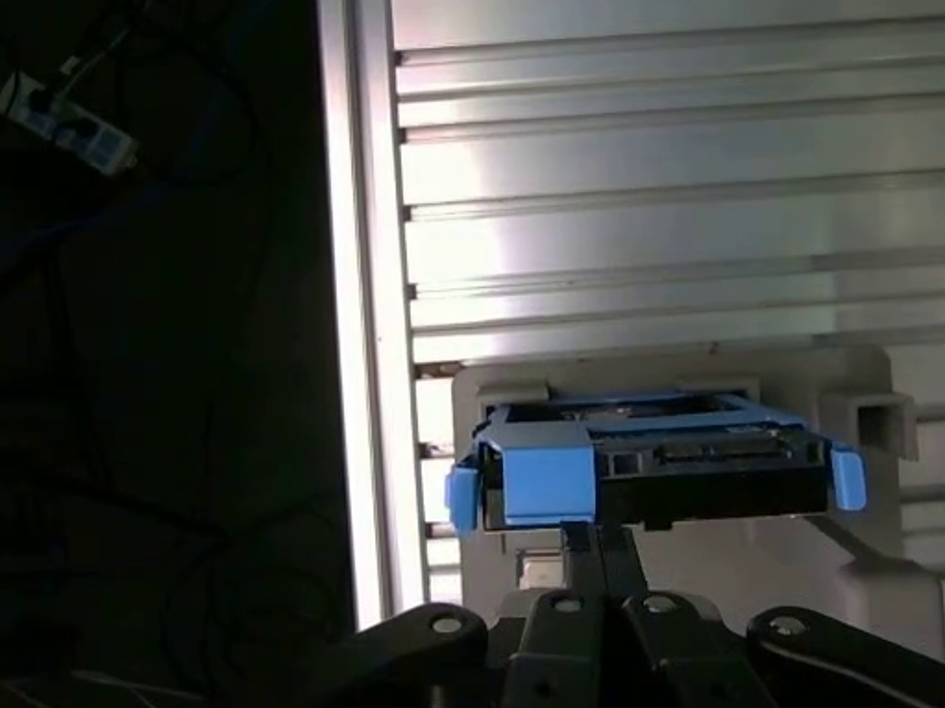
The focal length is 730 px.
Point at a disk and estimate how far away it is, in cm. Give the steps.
Location: (664, 464)
Opposite edges: (452, 471), (859, 454)
Span in pixels = √((859 - 452)² + (471 - 454)²) = 407 px
True span ≈ 11.2 cm
Depth = focal length × true span / span in pixels = 730 × 11.2 / 407 = 20.1 cm
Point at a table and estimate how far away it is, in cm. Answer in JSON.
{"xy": [692, 104], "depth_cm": 37.0}
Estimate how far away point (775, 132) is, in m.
0.370
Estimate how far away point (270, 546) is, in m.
1.172
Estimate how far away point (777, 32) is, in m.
0.372
